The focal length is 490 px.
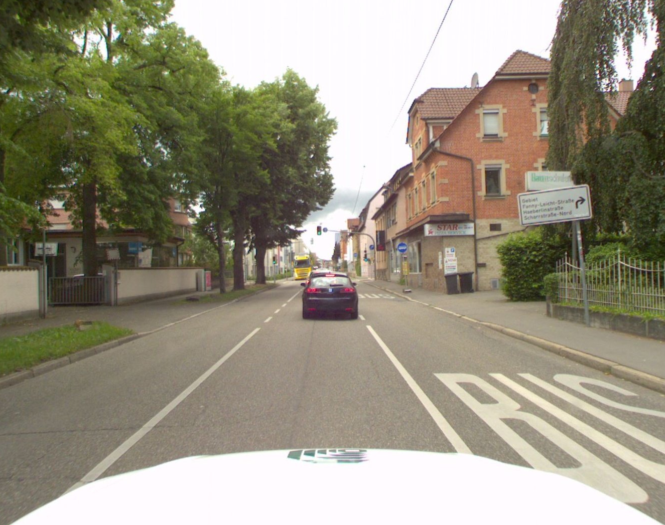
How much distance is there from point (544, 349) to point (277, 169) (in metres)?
27.3

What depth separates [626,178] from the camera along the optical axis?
14.5m

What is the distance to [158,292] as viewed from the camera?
2844 centimetres

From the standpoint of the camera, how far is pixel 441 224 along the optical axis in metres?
25.3

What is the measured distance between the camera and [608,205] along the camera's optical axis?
15213 mm

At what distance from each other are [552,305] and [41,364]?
39.3ft

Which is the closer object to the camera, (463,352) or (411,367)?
(411,367)

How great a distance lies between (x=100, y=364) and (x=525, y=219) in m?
9.54

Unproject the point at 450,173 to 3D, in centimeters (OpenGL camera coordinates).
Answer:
(611, 456, -2553)

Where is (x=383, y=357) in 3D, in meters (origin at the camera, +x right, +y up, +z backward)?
(0.85, -1.58, -8.17)

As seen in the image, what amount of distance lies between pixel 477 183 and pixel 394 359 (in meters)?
19.4

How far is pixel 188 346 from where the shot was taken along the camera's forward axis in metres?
10.1

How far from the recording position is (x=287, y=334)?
11346mm

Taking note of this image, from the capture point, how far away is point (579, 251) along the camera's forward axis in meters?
18.2

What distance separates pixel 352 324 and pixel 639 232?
8.18 metres

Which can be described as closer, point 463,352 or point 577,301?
point 463,352

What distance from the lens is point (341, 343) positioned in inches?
387

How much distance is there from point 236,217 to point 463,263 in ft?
51.9

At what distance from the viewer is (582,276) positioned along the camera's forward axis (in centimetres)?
1330

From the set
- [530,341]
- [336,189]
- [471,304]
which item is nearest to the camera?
[530,341]

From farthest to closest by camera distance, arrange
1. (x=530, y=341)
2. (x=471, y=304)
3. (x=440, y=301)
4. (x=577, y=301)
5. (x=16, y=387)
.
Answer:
(x=440, y=301)
(x=471, y=304)
(x=577, y=301)
(x=530, y=341)
(x=16, y=387)

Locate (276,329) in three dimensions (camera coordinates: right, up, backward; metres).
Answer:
(-1.44, -1.70, -12.40)

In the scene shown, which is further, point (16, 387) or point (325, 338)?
point (325, 338)
